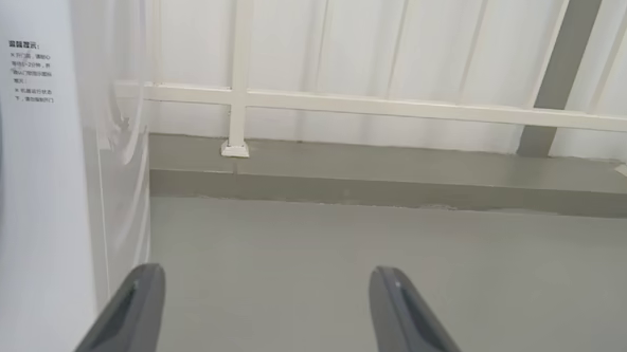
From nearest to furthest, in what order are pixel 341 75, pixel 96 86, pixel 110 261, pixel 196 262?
pixel 96 86 → pixel 110 261 → pixel 196 262 → pixel 341 75

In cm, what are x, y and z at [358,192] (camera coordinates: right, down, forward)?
(10.1, 4.2, 123.6)

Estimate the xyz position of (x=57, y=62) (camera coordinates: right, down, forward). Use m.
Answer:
(-0.184, -0.082, 0.360)

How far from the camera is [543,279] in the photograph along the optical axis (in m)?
1.045

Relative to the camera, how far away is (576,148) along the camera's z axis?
151.4cm

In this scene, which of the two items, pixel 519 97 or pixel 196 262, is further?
pixel 519 97

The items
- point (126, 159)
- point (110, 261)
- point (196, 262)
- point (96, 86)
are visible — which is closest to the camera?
point (96, 86)

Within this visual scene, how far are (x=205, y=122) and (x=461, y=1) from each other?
0.663m

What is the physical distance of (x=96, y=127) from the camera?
43.1 centimetres

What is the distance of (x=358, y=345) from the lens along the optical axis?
80.7 cm

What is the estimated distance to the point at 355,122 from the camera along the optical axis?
55.04 inches

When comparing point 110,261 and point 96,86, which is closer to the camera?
point 96,86

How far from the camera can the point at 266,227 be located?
1.087 m

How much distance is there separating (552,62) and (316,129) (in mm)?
593

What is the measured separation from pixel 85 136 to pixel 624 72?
1.364m

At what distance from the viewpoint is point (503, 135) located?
1.505 m

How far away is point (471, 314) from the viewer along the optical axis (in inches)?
36.20

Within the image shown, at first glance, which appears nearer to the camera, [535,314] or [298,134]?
[535,314]

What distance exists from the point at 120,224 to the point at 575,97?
1257 mm

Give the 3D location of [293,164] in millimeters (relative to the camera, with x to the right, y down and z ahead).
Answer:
(-49, -25, 1258)

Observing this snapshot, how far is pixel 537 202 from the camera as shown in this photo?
1.316m

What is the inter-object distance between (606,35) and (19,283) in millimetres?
1409

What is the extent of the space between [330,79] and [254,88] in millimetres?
185
